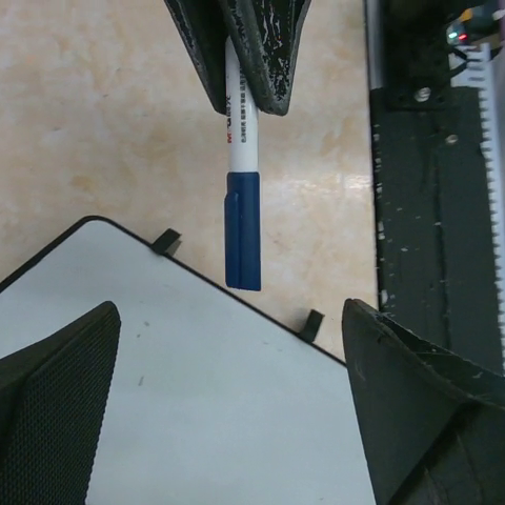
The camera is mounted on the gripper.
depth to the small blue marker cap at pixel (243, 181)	148 mm
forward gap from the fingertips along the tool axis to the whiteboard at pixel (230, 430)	18 mm
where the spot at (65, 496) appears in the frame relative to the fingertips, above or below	below
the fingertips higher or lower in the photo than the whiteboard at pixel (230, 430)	higher
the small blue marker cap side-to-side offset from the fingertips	4 mm right
